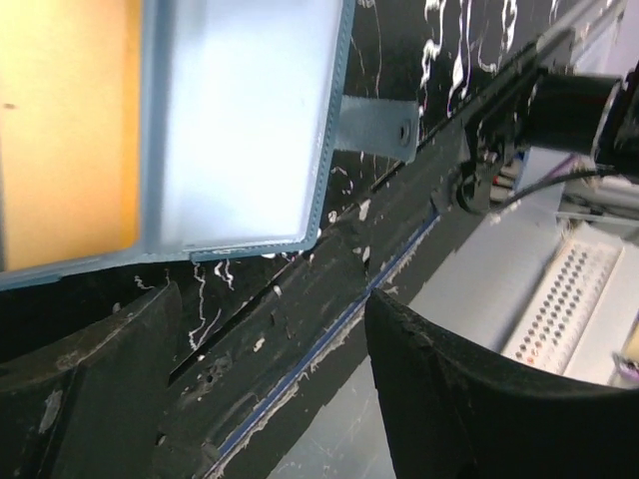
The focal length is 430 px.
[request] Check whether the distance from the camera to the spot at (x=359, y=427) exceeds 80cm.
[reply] No.
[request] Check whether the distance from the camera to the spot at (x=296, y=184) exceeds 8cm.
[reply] Yes.
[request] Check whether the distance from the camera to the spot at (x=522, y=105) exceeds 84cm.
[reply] No.
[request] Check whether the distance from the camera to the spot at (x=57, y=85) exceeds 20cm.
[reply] No.
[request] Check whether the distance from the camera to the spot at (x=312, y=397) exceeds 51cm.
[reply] No.
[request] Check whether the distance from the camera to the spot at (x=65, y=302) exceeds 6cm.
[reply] Yes.
